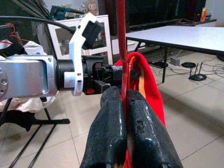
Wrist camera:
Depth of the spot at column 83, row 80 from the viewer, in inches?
7.8in from the camera.
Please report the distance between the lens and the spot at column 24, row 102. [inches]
32.9in, roughly.
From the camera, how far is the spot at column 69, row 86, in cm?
Somewhere near 19.8cm.
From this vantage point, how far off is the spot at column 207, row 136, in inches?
Close to 37.0in.
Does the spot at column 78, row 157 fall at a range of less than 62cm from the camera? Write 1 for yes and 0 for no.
0
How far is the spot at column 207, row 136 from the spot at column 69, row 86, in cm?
Best guess: 107.9cm.
